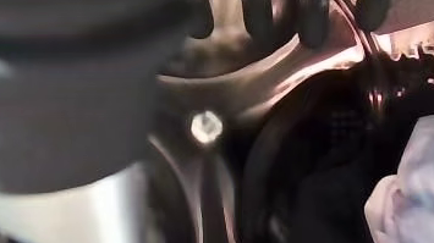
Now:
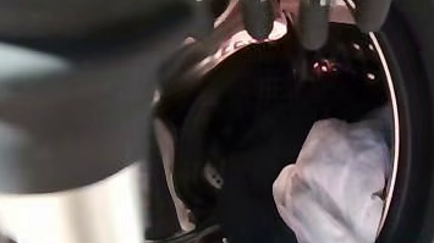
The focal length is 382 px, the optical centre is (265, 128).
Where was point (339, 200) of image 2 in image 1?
out of view
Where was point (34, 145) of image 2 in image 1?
on the gripper
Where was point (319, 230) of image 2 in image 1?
out of view
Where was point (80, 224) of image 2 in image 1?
on the gripper
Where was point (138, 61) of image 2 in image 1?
on the gripper
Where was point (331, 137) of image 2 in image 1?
out of view
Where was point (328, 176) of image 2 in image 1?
out of view
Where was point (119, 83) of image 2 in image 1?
on the gripper
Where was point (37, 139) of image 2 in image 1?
on the gripper
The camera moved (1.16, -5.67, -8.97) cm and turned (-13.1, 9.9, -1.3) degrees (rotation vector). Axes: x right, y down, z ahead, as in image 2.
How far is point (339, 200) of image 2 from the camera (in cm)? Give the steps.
Same point in image 1: out of view, so can't triangulate
Depth by eye ≈ 29.2 cm
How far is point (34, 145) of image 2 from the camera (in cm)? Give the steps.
Same point in image 1: it moves with the camera, so can't triangulate
Depth by eye ≈ 6.2 cm
